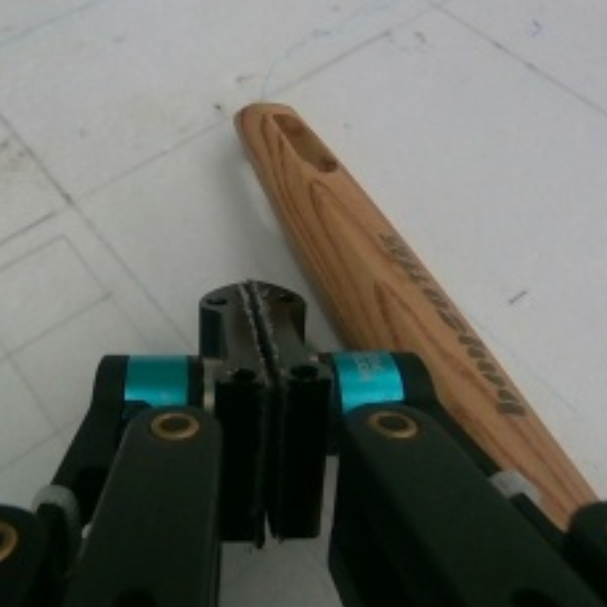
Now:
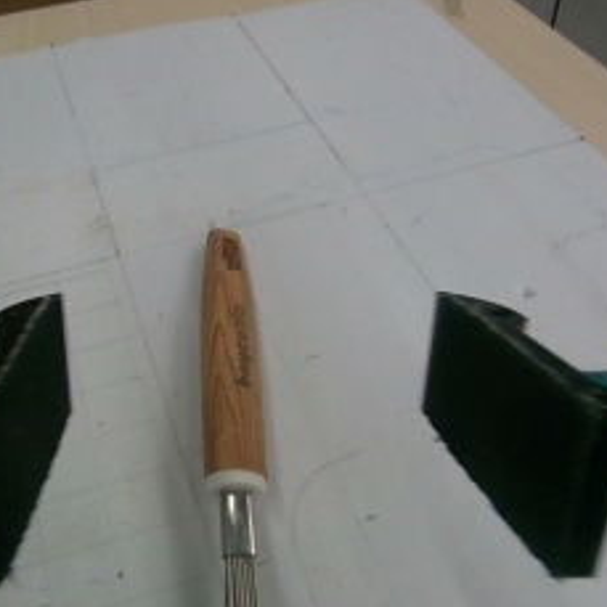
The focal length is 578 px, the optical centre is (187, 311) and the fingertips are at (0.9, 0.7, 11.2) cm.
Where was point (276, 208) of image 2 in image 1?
[314, 55]
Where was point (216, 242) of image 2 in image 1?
[266, 128]
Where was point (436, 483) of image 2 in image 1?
out of view
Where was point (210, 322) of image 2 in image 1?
[357, 286]
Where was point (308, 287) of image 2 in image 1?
[439, 174]
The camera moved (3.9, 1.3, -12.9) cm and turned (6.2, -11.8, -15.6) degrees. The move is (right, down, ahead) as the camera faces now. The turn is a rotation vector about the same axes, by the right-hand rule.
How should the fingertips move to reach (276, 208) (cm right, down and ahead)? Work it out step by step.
Same point in image 1: (314, 55)
Lens distortion: small
Without the rotation = (314, 55) rotated by (-6.2, 11.8, 15.6) degrees = (498, 170)
Parallax in x = 498 - 276 = 222 px
Pixels from centre = 498 - 187 = 311 px
Depth = (focal length × move right - pixels from centre × move ahead) / parallax = (578 × 3.9 - 311 × (-12.9)) / 222 = (2254.2 - (-4011.9)) / 222 = 6266.1 / 222 = 28.2 cm
Right of the camera = (x - centre x) × depth / focal length = (276 - 187) × 28.2 / 578 = 4.3 cm
Down from the camera = (y - centre y) × depth / focal length = (208 - 311) × 28.2 / 578 = -5.0 cm
Offset = (right, down, depth) - fingertips = (4.3, -5.0, 28.2) - (0.9, 0.7, 11.2) = (3.4, -5.7, 17.0) cm
Would closing now pinch that exact spot? no
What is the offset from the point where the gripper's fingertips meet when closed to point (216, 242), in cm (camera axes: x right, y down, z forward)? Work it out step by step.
Same point in image 1: (266, 128)
Lens distortion: small
Without the rotation = (266, 128) rotated by (-6.2, 11.8, 15.6) degrees = (428, 231)
Parallax in x = 428 - 216 = 212 px
Pixels from centre = 428 - 187 = 241 px
Depth = (focal length × move right - pixels from centre × move ahead) / parallax = (578 × 3.9 - 241 × (-12.9)) / 212 = (2254.2 - (-3108.9)) / 212 = 5363.1 / 212 = 25.3 cm
Right of the camera = (x - centre x) × depth / focal length = (216 - 187) × 25.3 / 578 = 1.3 cm
Down from the camera = (y - centre y) × depth / focal length = (242 - 311) × 25.3 / 578 = -3.0 cm
Offset = (right, down, depth) - fingertips = (1.3, -3.0, 25.3) - (0.9, 0.7, 11.2) = (0.4, -3.7, 14.1) cm
Would closing now pinch that exact spot? no
